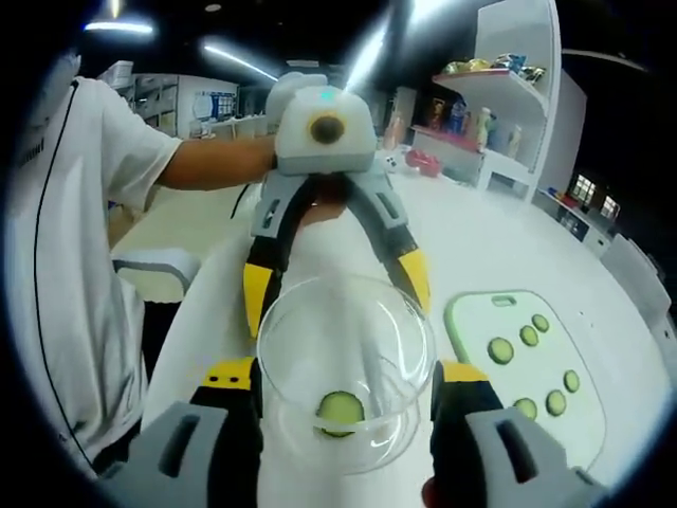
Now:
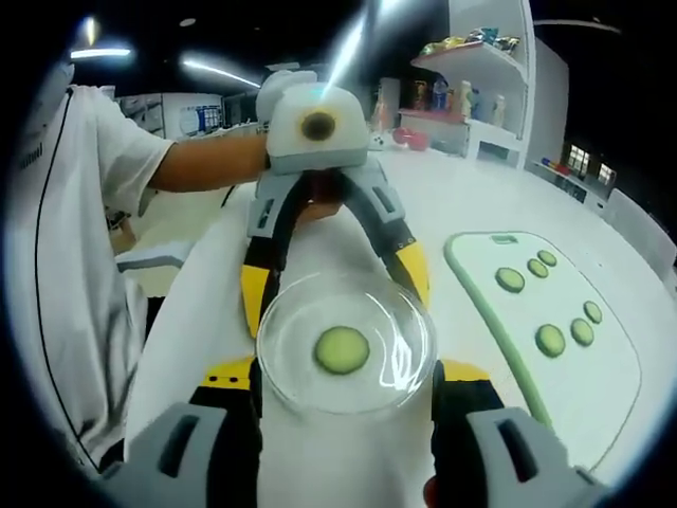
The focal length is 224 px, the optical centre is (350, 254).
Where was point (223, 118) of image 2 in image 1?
[237, 107]
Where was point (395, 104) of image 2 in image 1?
[408, 115]
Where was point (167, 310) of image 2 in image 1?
[172, 350]
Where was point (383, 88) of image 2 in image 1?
[398, 97]
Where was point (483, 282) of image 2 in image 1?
[476, 353]
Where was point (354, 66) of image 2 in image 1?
[374, 74]
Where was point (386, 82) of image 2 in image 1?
[403, 91]
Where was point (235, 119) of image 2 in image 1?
[248, 109]
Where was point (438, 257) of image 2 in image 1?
[438, 320]
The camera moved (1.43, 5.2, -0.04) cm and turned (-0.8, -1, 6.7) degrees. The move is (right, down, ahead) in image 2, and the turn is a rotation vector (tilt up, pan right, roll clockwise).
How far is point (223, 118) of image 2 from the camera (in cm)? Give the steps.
Match in image 1: (237, 107)
Lens distortion: too large to triangulate
Depth by eye: about 507.3 cm
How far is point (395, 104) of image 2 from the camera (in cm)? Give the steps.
Match in image 1: (408, 115)
Lens distortion: too large to triangulate
Depth by eye: about 510.1 cm
